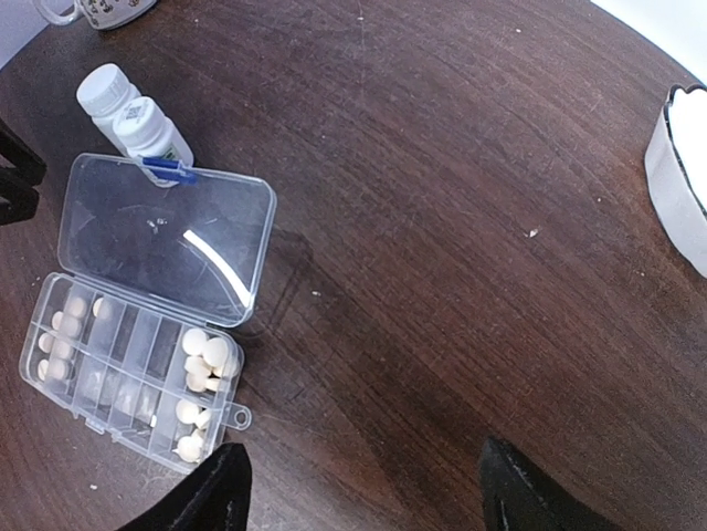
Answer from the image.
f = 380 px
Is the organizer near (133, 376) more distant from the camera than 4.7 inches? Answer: Yes.
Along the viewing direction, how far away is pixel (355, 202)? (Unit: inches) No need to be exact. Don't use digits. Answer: Seven inches.
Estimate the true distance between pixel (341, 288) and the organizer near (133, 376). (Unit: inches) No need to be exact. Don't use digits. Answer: Four inches.
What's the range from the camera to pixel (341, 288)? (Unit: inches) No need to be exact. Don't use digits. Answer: Seven inches.
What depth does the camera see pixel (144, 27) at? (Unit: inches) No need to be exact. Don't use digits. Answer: Ten inches.
